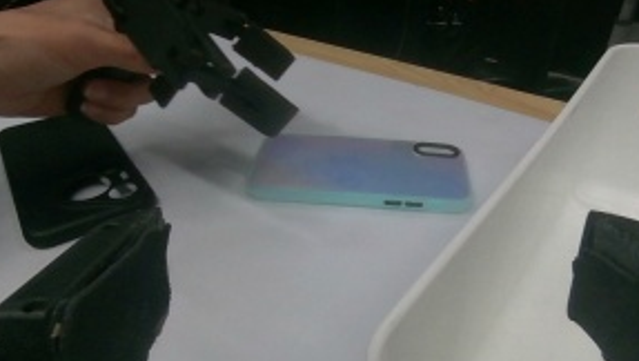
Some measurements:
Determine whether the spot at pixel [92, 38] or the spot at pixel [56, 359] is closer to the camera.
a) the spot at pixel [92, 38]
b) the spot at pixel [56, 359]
b
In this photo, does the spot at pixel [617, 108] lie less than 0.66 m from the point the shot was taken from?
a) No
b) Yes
b
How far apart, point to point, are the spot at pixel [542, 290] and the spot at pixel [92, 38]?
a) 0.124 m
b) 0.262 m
b
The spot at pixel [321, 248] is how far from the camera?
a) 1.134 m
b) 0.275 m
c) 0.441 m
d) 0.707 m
b
